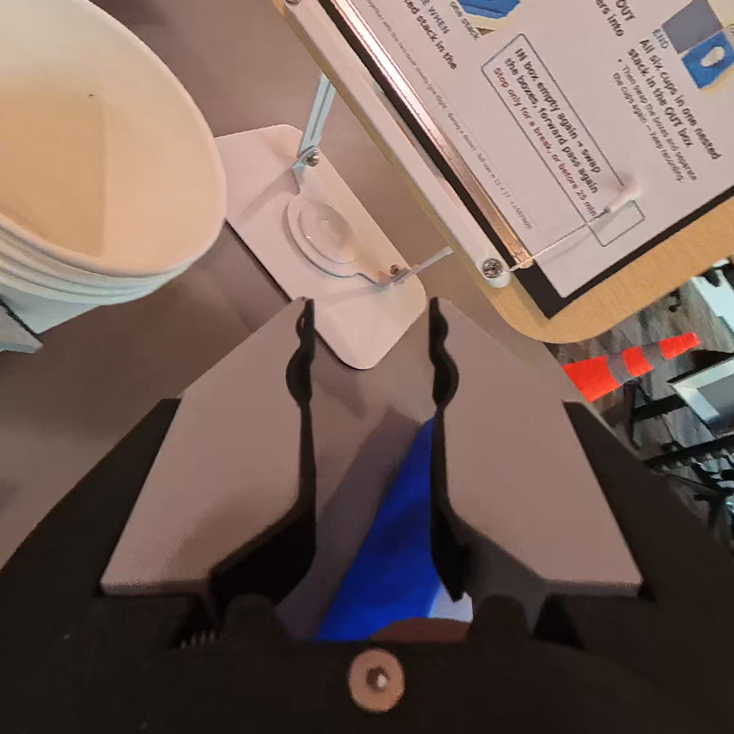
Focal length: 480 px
### What is the depth value of point [440, 361]? Round it.
Around 11 centimeters.

### What is the depth value of point [709, 351]? Round it.
Around 444 centimeters.

### What is the depth value of point [151, 202]? Round it.
Around 17 centimeters.

